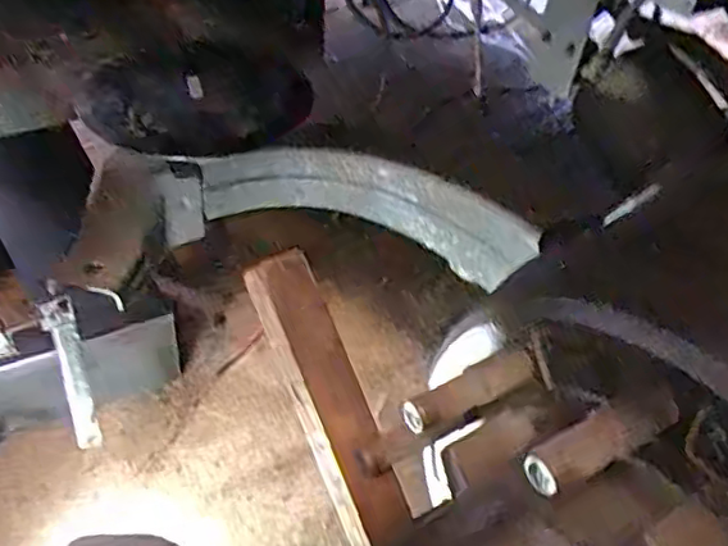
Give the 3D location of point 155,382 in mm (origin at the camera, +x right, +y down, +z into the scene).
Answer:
(-331, 174, 1209)

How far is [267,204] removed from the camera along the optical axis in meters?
1.155

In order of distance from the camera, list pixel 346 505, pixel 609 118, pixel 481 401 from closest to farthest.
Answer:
pixel 481 401 < pixel 346 505 < pixel 609 118

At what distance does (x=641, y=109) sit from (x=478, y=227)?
0.997ft

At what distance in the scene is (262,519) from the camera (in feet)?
3.594

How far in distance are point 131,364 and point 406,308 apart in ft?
1.663

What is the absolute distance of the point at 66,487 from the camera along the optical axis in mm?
1115

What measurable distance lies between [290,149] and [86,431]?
480mm

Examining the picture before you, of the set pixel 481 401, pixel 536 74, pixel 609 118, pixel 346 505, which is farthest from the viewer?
pixel 609 118

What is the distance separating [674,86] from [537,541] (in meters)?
0.867

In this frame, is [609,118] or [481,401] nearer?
[481,401]

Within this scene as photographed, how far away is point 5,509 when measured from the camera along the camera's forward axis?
3.618 ft

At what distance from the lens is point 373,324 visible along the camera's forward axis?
143.6 cm

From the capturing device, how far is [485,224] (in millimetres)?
1067

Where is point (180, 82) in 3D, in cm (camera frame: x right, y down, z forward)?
(-26.0, -26.9, 107.9)

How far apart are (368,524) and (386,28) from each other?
1.343 metres

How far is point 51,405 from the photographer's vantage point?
1.138 metres

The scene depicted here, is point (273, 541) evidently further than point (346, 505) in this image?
Yes

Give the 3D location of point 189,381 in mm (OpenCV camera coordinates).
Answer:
(-286, 177, 1246)

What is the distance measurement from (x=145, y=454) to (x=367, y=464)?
2.355 feet

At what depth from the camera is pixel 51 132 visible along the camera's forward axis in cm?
114.7

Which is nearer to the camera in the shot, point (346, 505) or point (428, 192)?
point (346, 505)

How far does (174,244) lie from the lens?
43.78 inches
